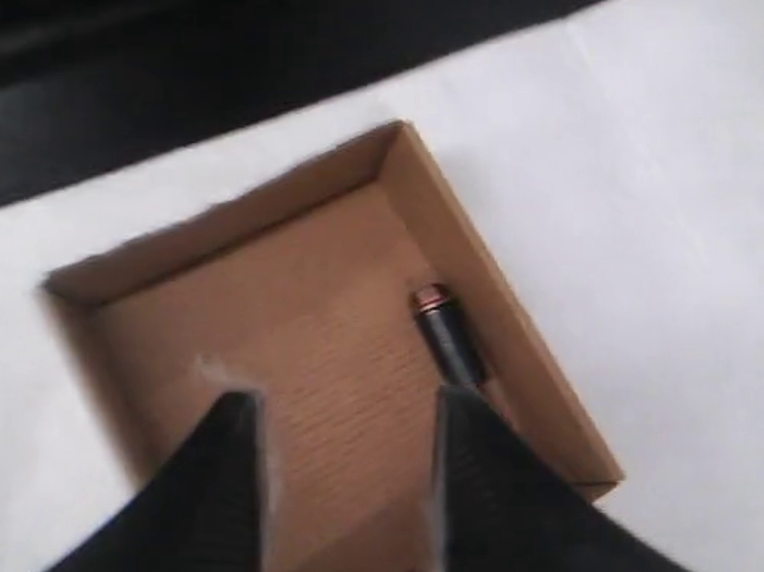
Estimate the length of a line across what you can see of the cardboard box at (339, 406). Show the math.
Real size ~ 16.4 cm
Edges: (221, 206), (433, 563)
Apparent size = sqrt((433 - 221)**2 + (563 - 206)**2) = 415 px
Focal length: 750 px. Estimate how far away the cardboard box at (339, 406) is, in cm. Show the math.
Distance = focal length * real size / apparent size = 750 * 16.4 / 415 = 29.6 cm
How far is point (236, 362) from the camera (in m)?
0.31
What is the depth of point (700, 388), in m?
0.33
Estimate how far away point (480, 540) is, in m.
0.09
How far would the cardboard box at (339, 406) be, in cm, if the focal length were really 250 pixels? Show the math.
Distance = focal length * real size / apparent size = 250 * 16.4 / 415 = 9.9 cm
